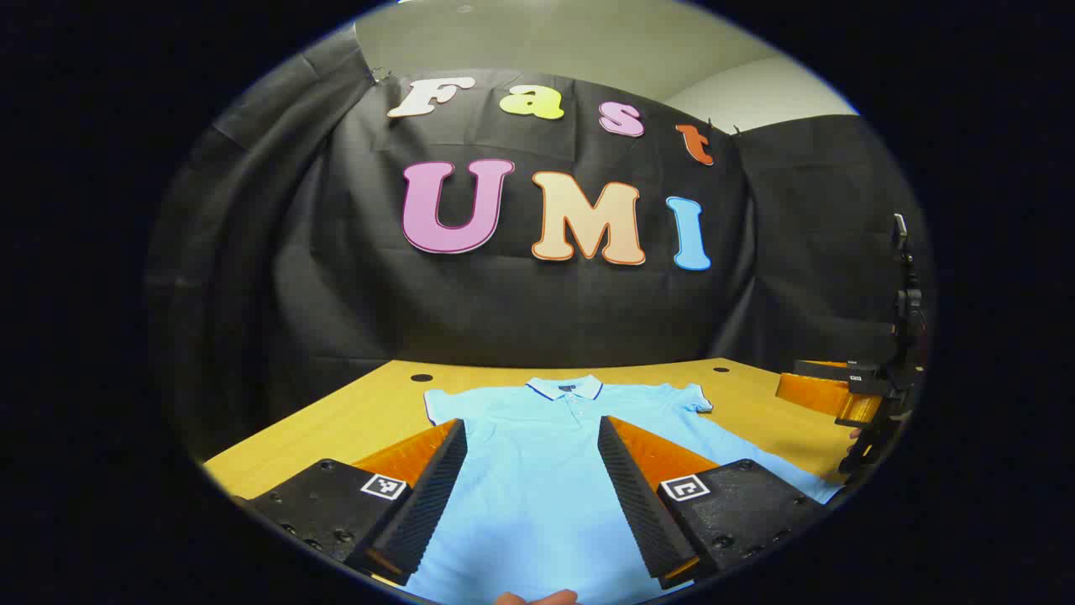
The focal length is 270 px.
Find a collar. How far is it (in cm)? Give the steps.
Location: (588, 385)
Opposite edges: (528, 387), (602, 387)
Apparent span = 602 − 528 = 74 px
Physical span ≈ 15.1 cm
Depth = focal length × physical span / apparent span = 270 × 15.1 / 74 = 55.1 cm
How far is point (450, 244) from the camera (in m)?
0.652
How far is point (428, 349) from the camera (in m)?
0.675
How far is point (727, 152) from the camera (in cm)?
69.2
